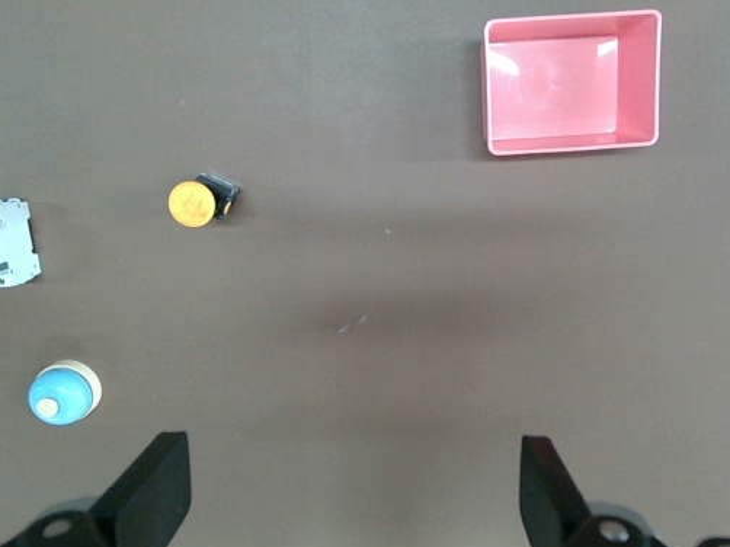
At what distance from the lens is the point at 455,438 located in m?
0.611

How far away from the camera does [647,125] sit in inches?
18.39

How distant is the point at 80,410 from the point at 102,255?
0.520ft

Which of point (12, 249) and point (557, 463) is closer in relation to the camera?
point (557, 463)

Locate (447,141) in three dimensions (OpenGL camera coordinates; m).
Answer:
(0.079, 0.126, -0.528)

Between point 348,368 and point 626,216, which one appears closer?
point 626,216

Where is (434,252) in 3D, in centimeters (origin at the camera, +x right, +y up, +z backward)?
(6.9, 2.1, -55.8)

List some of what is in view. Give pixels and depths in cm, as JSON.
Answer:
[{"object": "yellow button", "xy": [194, 202], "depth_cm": 47.6}, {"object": "pink-red box", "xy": [569, 85], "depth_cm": 50.7}]

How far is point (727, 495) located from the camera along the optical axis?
615 mm

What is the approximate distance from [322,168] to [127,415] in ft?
1.111

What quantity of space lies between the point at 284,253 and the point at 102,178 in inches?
7.43

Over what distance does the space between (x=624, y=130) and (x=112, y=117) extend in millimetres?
481

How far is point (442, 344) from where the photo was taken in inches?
22.95

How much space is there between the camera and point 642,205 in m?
0.535

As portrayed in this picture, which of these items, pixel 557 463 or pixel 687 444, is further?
pixel 687 444

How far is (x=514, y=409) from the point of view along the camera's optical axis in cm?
59.9

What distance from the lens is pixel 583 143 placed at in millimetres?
488

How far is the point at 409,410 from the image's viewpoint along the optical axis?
0.605m
